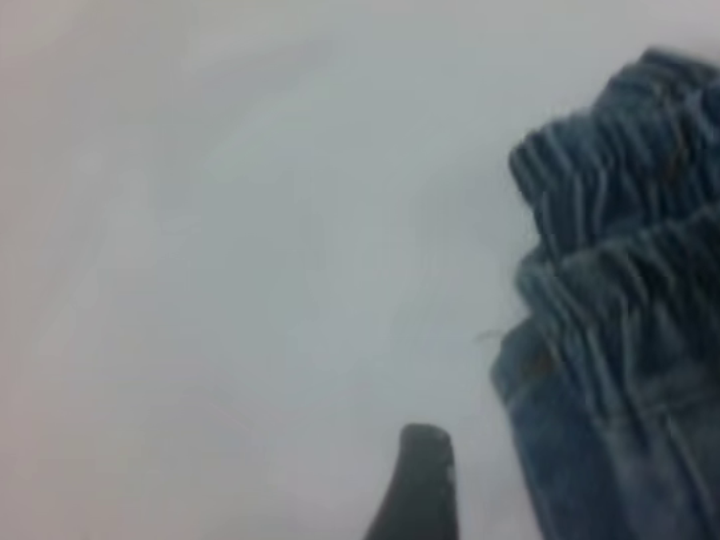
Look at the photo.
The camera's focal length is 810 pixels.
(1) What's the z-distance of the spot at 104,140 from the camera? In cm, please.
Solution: about 42.8 centimetres
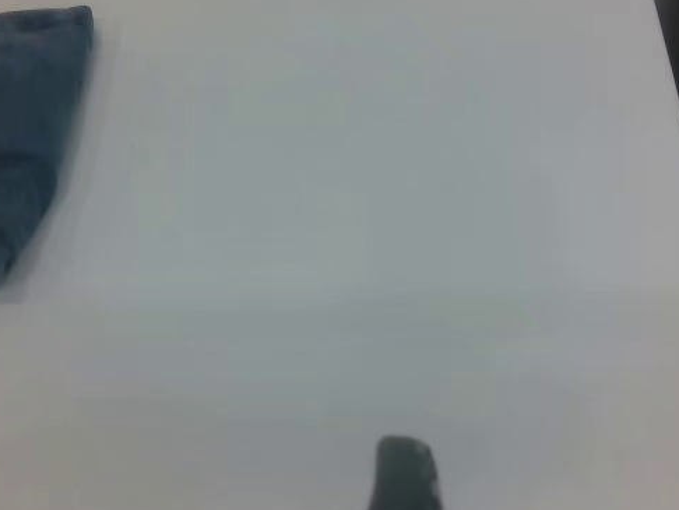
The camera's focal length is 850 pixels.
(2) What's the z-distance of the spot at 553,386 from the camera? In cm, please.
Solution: about 43.7 centimetres
